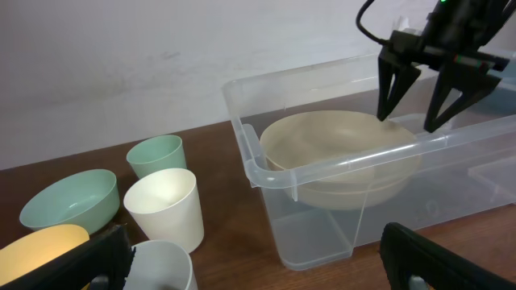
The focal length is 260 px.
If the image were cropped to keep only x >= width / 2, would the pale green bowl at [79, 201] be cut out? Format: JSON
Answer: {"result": "yes"}
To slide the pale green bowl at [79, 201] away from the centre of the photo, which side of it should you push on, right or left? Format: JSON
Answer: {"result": "right"}
